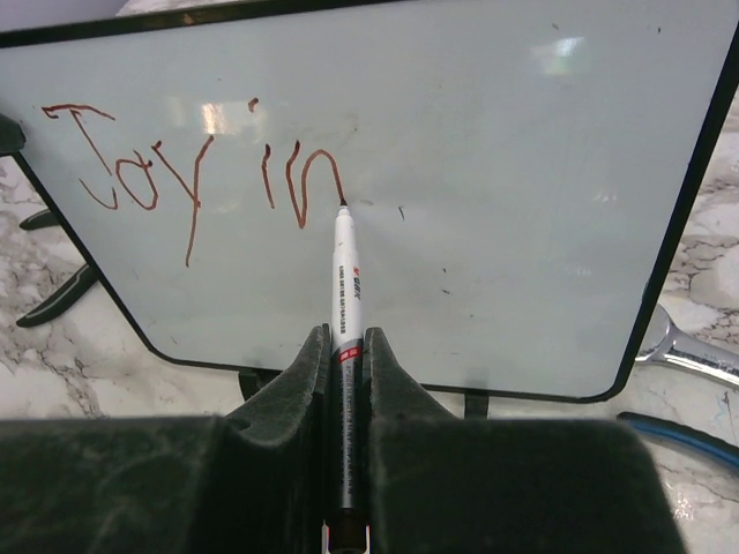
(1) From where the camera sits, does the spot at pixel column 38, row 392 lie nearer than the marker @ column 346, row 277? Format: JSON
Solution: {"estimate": false}
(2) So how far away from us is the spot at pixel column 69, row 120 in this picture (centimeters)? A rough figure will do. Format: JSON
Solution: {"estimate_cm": 20}
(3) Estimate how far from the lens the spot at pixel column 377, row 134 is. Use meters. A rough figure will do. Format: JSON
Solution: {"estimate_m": 0.17}
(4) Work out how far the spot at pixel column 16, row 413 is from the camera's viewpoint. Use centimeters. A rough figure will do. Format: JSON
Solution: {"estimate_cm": 35}
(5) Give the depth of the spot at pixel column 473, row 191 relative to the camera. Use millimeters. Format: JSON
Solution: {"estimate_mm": 173}
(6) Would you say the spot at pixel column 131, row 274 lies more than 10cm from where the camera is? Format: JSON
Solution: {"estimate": true}
